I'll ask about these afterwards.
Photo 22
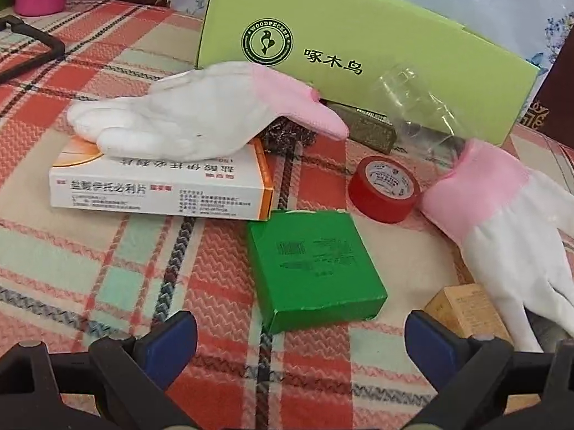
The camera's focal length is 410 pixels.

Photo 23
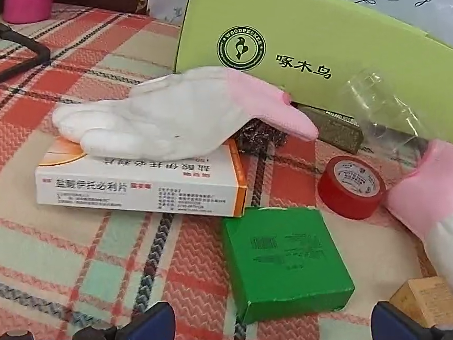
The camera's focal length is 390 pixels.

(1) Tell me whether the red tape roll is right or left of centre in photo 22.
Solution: right
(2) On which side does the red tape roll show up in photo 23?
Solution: right
